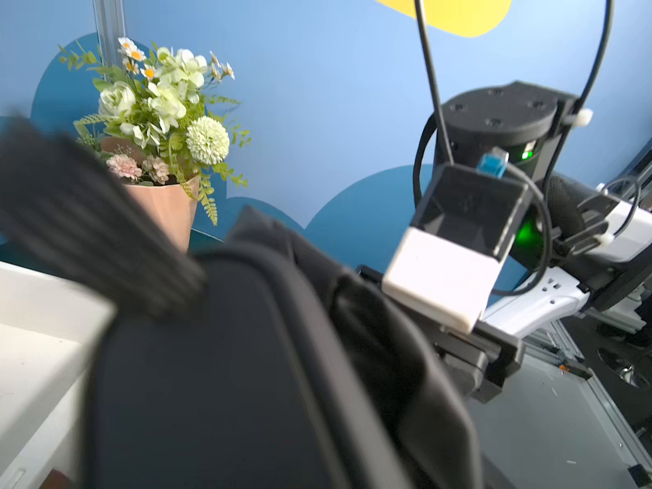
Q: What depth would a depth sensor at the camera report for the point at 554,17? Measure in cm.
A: ~46.0 cm
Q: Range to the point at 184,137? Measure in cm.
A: ~41.1 cm
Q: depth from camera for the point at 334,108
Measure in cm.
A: ~55.1 cm
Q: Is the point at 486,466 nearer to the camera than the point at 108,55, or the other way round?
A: The point at 486,466
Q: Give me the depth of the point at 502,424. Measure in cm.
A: ~48.4 cm
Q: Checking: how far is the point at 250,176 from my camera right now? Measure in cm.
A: ~62.8 cm
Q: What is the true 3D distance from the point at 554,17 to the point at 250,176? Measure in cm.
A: ~59.4 cm
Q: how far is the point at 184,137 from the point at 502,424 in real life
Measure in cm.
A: ~70.2 cm
